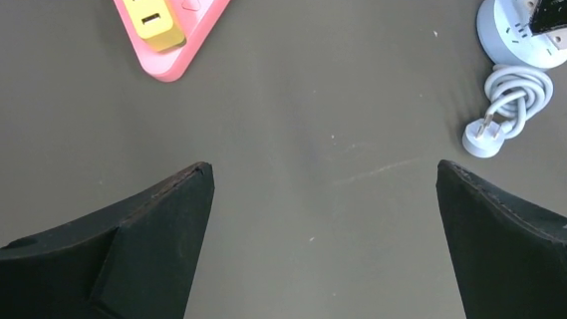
If the image is rotated 180 degrees, which side of the small yellow two-slot block at column 154, row 21 does the plug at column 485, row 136 end up on: left or right?
left
If the plug and the small yellow two-slot block at column 154, row 21 traded places in a tray, with the small yellow two-slot block at column 154, row 21 moving to where the plug is, which way in the image would the small yellow two-slot block at column 154, row 21 move, right or left?
right
